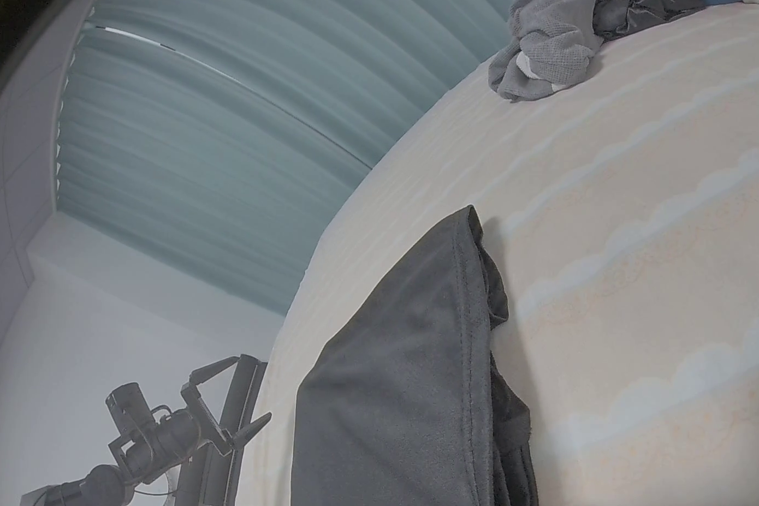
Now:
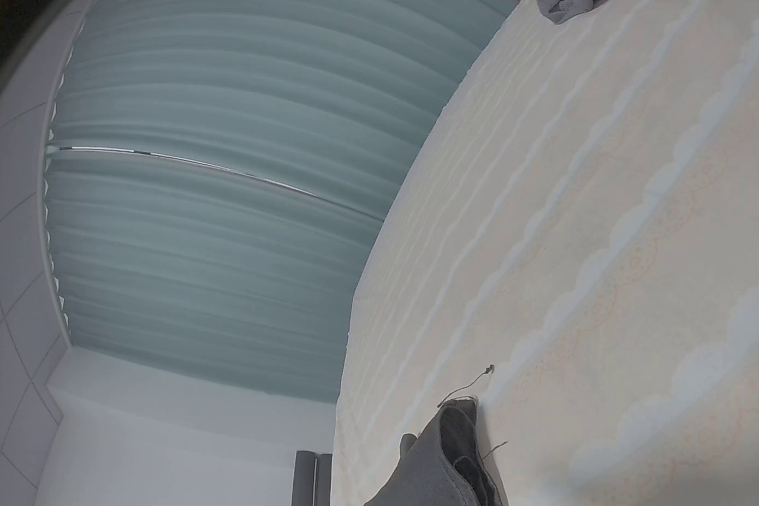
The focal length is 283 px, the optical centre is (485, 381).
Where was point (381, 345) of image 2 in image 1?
[307, 315]
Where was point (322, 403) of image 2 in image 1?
[274, 313]
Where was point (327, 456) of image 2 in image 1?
[267, 365]
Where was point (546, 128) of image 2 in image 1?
[398, 238]
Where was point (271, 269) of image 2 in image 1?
[257, 182]
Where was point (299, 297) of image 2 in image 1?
[277, 213]
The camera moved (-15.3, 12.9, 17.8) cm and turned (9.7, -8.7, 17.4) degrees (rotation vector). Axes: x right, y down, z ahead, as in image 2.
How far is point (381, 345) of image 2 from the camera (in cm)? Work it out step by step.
In image 1: (307, 315)
Lens distortion: too large to triangulate
Depth ≈ 47.4 cm
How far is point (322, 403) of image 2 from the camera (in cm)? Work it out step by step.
In image 1: (274, 313)
Lens distortion: too large to triangulate
Depth ≈ 223.9 cm
